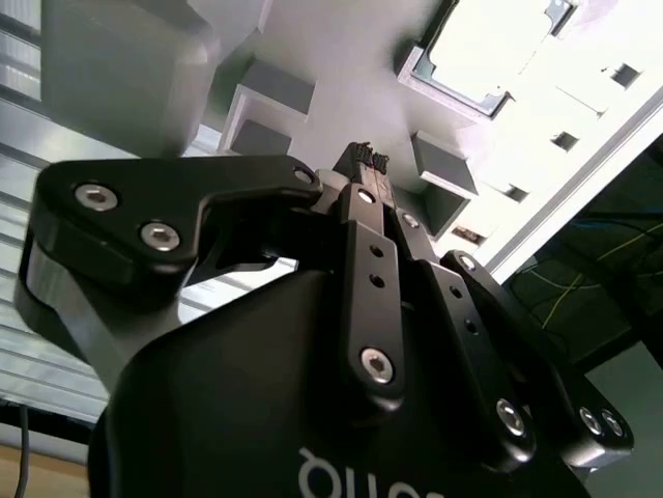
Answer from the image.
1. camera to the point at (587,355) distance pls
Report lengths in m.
That's 1.602 metres.
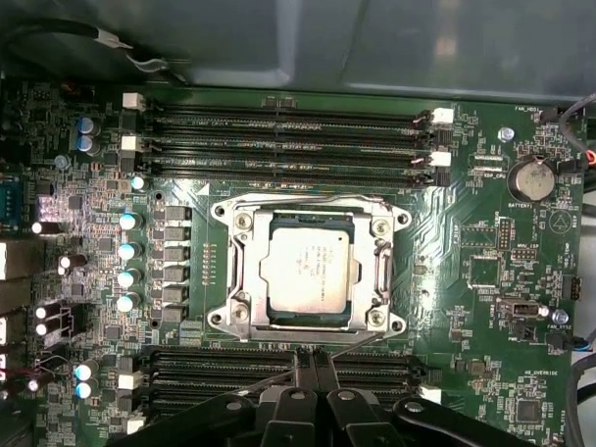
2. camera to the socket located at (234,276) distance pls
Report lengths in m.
That's 0.200 metres.
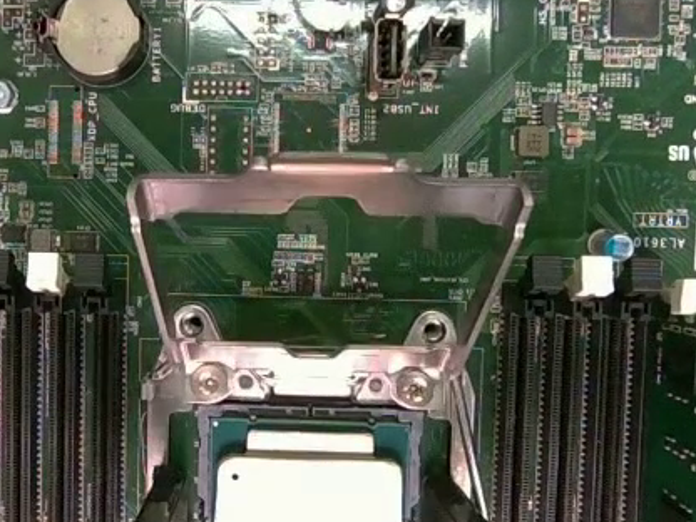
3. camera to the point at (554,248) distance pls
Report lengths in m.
That's 0.161 metres.
